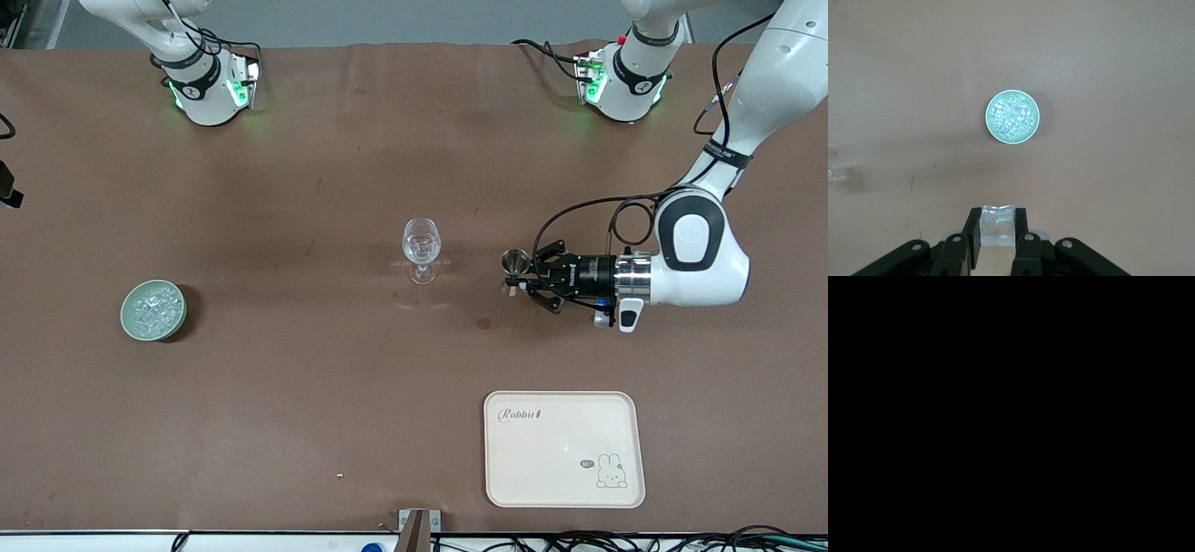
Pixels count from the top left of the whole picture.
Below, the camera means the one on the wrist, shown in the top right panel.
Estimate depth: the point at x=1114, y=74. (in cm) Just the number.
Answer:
58.0
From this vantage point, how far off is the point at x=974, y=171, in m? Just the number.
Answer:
0.633
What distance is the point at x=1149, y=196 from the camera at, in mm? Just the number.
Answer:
647
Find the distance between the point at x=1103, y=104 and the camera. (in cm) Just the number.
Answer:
59.5
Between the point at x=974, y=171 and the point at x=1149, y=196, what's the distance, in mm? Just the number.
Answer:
514
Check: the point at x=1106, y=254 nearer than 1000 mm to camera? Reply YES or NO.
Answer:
YES
